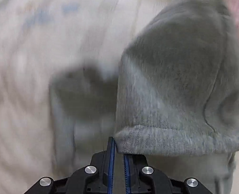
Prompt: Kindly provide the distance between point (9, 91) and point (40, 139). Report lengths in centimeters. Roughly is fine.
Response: About 14 cm.

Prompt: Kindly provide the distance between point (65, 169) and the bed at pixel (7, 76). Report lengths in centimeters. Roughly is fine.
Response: About 27 cm.

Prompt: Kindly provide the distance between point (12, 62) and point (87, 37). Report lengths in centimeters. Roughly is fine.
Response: About 21 cm.

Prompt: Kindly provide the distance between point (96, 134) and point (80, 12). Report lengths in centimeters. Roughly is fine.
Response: About 34 cm.

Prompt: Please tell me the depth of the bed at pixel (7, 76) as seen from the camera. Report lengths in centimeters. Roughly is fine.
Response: It's 28 cm away.

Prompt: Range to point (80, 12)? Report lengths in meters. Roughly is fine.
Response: Point (80, 12) sits about 0.36 m away.

